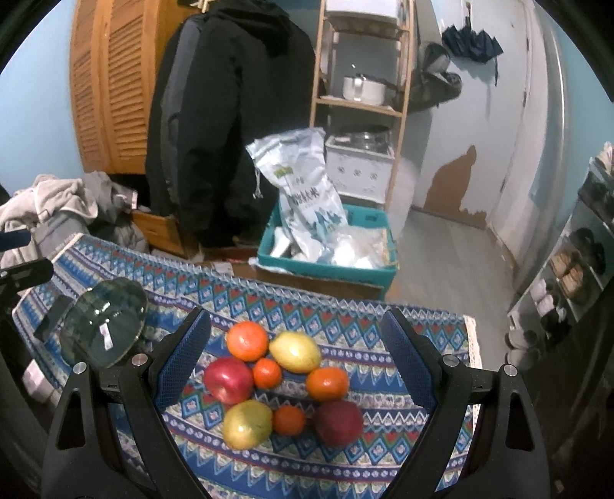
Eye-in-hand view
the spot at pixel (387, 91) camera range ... 686 mm
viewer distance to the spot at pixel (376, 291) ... 582 mm
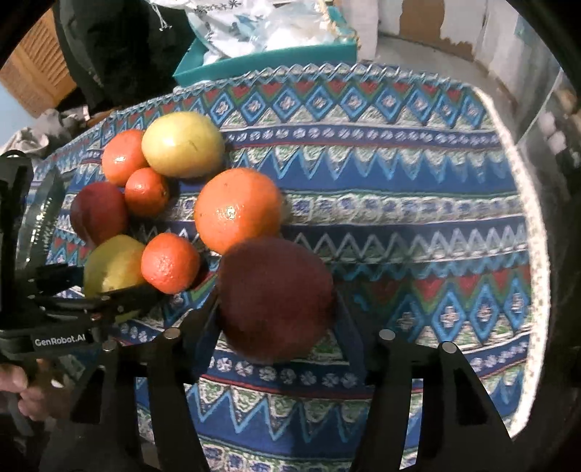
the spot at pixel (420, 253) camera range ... 144 mm
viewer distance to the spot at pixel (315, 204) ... 178 mm
